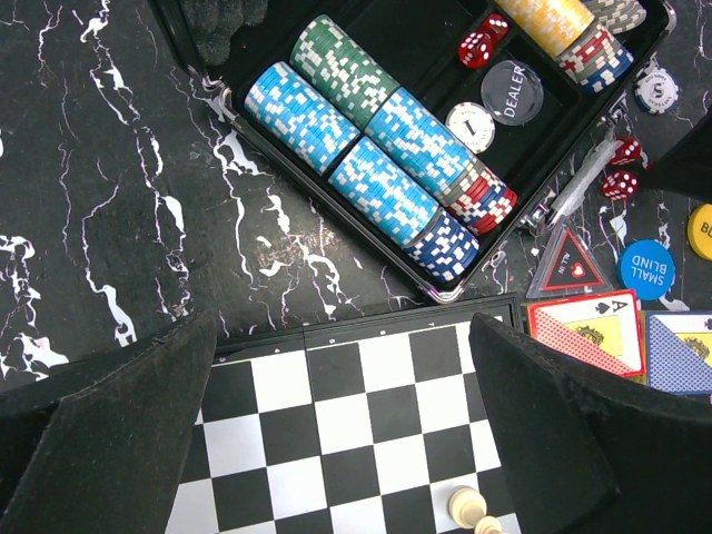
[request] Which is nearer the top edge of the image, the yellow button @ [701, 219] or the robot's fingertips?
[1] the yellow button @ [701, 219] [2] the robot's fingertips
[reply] [1] the yellow button @ [701, 219]
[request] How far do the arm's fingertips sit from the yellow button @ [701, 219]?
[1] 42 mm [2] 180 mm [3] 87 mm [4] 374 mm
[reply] [4] 374 mm
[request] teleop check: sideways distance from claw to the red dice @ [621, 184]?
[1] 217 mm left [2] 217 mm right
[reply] [2] 217 mm right
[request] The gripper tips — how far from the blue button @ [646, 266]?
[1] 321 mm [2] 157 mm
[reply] [1] 321 mm
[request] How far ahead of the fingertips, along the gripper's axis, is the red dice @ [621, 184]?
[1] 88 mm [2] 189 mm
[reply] [2] 189 mm
